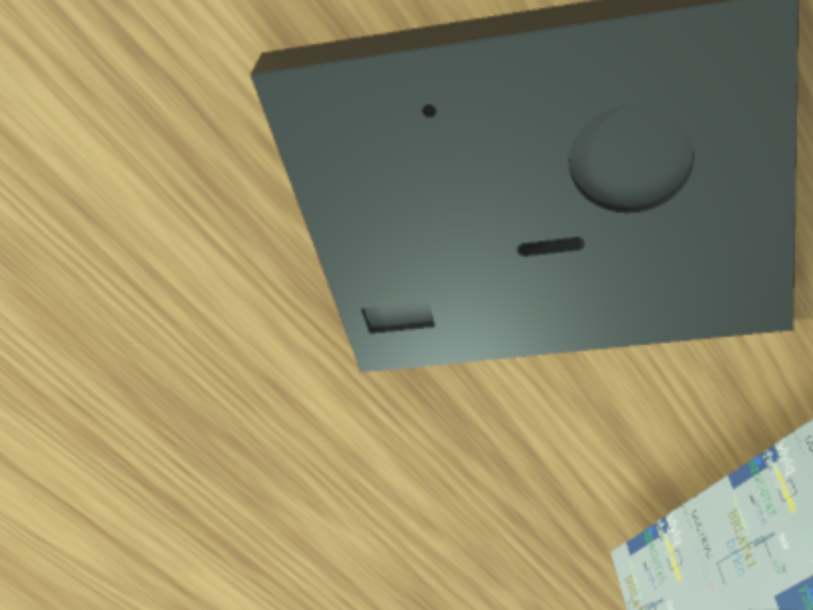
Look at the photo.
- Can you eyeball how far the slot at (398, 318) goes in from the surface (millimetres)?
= 4
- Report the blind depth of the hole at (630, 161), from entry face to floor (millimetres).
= 4
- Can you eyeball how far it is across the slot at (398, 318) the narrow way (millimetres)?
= 13
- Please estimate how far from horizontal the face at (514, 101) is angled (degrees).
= 0
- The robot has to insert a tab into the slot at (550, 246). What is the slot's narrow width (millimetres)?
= 6
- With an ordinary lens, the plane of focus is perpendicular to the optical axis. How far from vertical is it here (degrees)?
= 50
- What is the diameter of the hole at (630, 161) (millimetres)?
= 40
